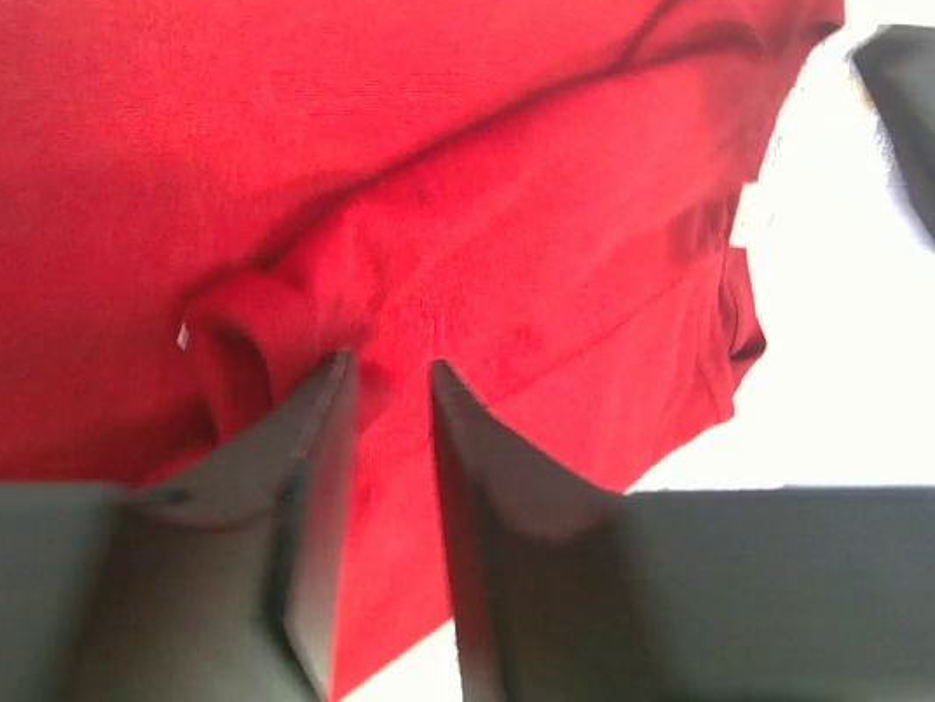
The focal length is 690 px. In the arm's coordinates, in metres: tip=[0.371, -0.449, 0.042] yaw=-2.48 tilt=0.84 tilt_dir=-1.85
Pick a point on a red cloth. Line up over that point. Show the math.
Red cloth: pixel (412, 116)
Going straight down, the gripper lands at: (359, 356)
Gap right in the image ~ 0.022 m
Gap up in the image ~ 0.050 m
Image right, in the arm's axes = (cos(yaw), sin(yaw)) = (cos(-2.48), sin(-2.48)) = (-0.789, -0.614)
Image up, in the arm's axes = (-sin(yaw), cos(yaw)) = (0.614, -0.789)
Move = gap right * image right + gap up * image up = 0.022 * (-0.789, -0.614) + 0.050 * (0.614, -0.789) = (0.013, -0.053) m
Goal = tip + move = (0.371, -0.449) + (0.013, -0.053) = (0.384, -0.502) m
Distance to move = sqrt(0.013**2 + (-0.053)**2) = 0.055 m
Lined up already (within 0.02 m)? 0.055 >= 0.02, so no
